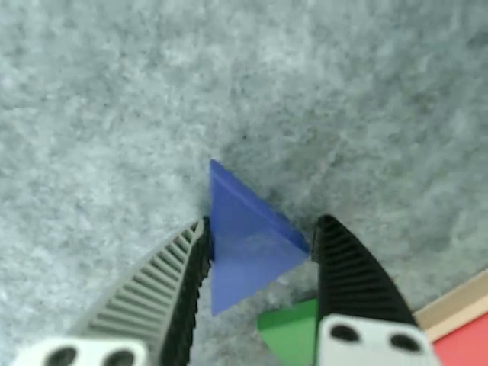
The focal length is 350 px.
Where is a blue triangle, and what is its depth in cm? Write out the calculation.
Location: (242, 229)
Endpoints: (210, 237), (303, 236)
Size in the image = sqrt((303 - 210)^2 + (237 - 236)^2) = 93 px
Real size: about 3.4 cm
Depth = focal length * real size / size in the image = 350 * 3.4 / 93 = 12.8 cm
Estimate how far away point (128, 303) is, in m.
0.09
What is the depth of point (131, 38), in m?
0.10
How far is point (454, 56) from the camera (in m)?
0.10
